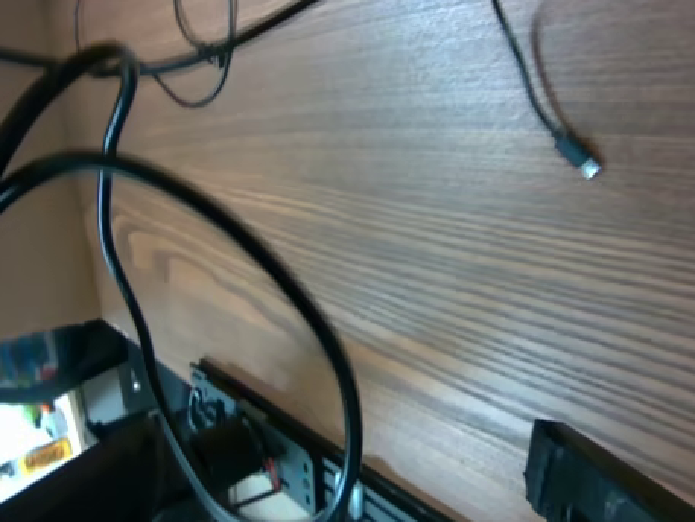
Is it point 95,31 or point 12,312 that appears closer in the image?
point 95,31

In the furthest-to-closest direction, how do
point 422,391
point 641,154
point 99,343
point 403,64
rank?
1. point 99,343
2. point 422,391
3. point 403,64
4. point 641,154

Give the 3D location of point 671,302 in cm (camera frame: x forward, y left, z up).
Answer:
(21.6, -14.5, -1.8)

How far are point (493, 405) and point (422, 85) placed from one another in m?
0.20

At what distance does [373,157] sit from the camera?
0.33 metres

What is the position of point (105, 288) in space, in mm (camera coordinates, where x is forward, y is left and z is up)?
(846, 414, -47)

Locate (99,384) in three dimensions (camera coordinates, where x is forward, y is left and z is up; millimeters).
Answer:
(2227, 1120, -557)

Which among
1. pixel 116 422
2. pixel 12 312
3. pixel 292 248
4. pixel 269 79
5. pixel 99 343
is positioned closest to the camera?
pixel 269 79

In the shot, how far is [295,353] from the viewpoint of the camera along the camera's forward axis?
45.1 cm

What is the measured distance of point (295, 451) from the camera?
43.4 cm

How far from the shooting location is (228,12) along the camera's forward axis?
16.20 inches

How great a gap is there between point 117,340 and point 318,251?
167.3 cm

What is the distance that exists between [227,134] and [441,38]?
0.794 ft

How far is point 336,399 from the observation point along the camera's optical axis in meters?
0.42

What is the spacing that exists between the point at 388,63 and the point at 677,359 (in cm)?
22.4

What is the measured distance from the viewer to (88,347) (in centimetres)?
174.6

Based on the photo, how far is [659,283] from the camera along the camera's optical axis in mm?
219

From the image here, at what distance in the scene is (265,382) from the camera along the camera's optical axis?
1.666 feet

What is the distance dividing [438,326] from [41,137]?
2.461ft

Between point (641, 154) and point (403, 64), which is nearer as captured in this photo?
point (641, 154)

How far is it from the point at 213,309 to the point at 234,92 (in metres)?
0.24

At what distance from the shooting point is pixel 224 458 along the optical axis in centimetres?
44.8
